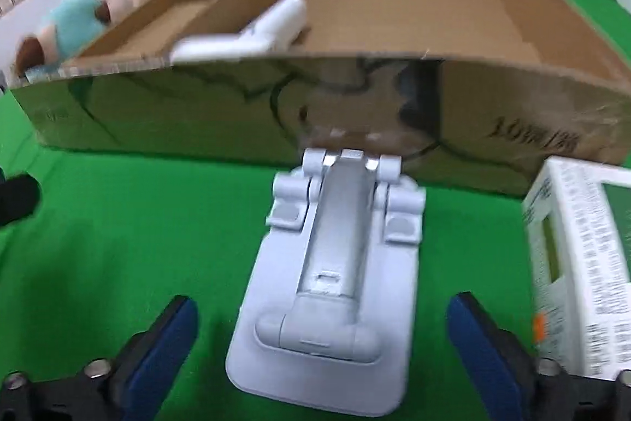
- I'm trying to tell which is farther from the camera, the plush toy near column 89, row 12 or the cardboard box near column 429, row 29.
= cardboard box
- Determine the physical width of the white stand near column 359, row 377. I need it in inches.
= 2.5
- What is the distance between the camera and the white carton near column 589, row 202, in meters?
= 0.107
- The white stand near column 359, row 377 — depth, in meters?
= 0.103
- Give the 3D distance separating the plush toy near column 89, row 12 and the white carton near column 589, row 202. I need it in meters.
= 0.335
